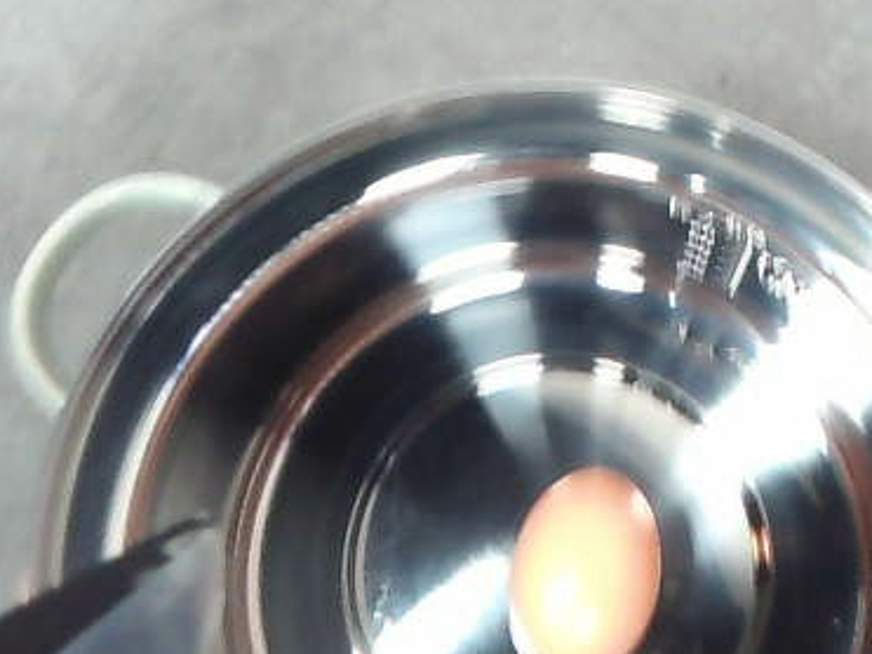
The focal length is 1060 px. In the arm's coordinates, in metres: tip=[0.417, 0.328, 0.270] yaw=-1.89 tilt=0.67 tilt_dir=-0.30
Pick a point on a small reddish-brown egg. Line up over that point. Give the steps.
Small reddish-brown egg: pixel (586, 575)
Going straight down, the gripper lands at: (575, 615)
Error right in the picture ≈ 0.003 m
Error up in the picture ≈ 0.013 m
Picture right, in the arm's axes = (cos(yaw), sin(yaw)) = (cos(-1.89), sin(-1.89)) = (-0.314, -0.949)
Picture up, in the arm's axes = (-sin(yaw), cos(yaw)) = (0.949, -0.314)
Move = error right × picture right + error up × picture up = 0.003 × (-0.314, -0.949) + 0.013 × (0.949, -0.314) = (0.011, -0.007) m
New position = tip + move = (0.417, 0.328) + (0.011, -0.007) = (0.428, 0.321) m
Distance to move = √(0.011² + (-0.007)²) = 0.013 m
Lined up before moving (within 0.02 m)? 0.013 < 0.02, so yes
